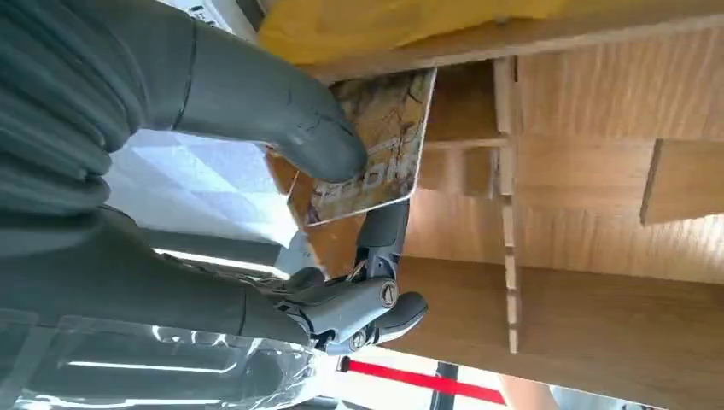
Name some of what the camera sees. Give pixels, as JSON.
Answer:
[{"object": "printed card", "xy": [381, 145]}, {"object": "open wooden box", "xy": [598, 283]}]

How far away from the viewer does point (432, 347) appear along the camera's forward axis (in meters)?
0.233

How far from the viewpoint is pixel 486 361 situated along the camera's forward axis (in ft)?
0.706

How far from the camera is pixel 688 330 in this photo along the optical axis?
187 millimetres

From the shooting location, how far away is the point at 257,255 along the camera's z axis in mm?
3353

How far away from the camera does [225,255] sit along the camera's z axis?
3.356 meters

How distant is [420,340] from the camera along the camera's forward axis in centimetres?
23.8

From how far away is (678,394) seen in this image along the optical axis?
0.573ft

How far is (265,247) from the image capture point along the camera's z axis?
133.06 inches
